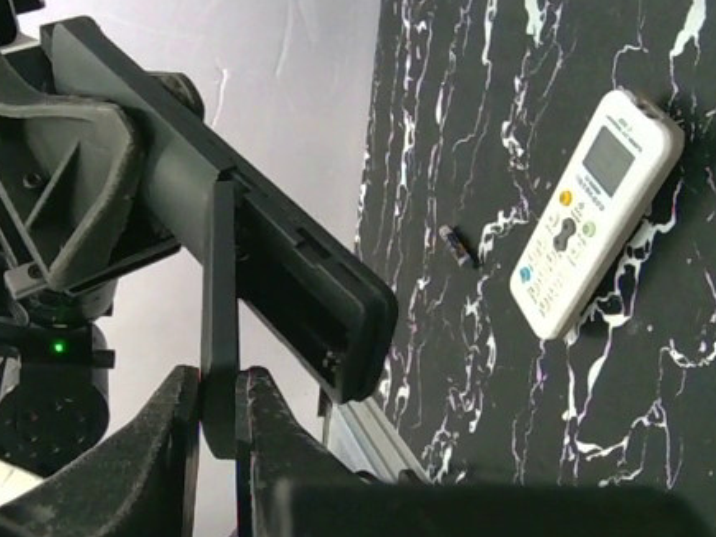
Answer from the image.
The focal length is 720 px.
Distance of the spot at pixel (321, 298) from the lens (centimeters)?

Around 15.9 centimeters.

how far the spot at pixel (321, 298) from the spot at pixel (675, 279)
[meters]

Roughly 0.243 meters.

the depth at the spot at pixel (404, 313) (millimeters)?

About 632 millimeters.

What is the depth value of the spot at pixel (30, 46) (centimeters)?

I'd say 28.0 centimeters.

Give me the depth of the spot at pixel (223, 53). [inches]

I'd estimate 26.1 inches.

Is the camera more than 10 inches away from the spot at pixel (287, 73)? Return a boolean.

True

